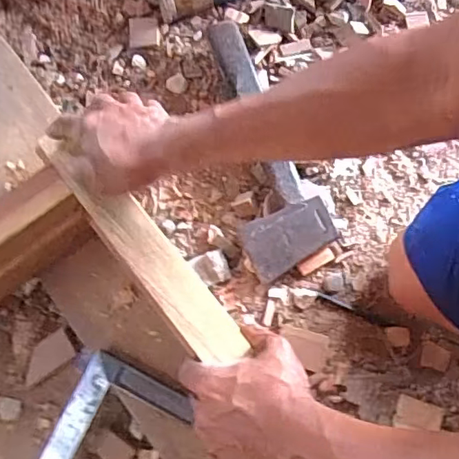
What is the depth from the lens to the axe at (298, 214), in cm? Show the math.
Opposite edges: (210, 25), (323, 249)
Actual span across the line of sight: about 32.0 cm
Span in pixels = sqrt((323 - 210)^2 + (249 - 25)^2) = 251 px
Focal length: about 540 px
Distance = focal length * actual span / span in pixels = 540 * 32.0 / 251 = 68.8 cm
